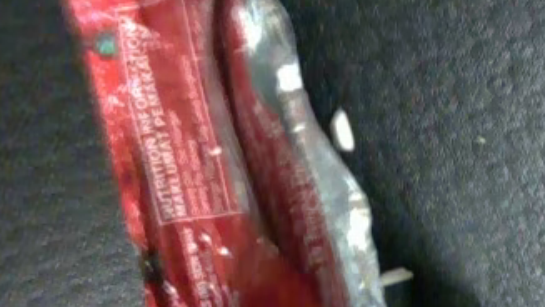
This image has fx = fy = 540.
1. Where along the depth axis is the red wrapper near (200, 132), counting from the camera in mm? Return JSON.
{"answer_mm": 88}
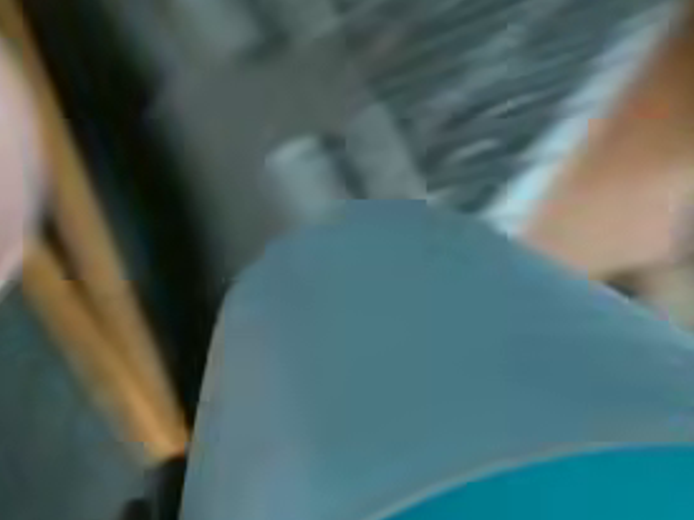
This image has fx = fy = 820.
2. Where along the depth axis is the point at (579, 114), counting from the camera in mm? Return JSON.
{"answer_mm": 566}
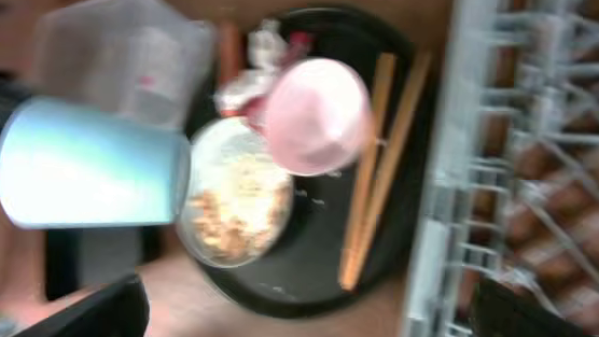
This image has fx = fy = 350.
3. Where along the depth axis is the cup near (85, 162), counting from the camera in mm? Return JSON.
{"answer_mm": 214}
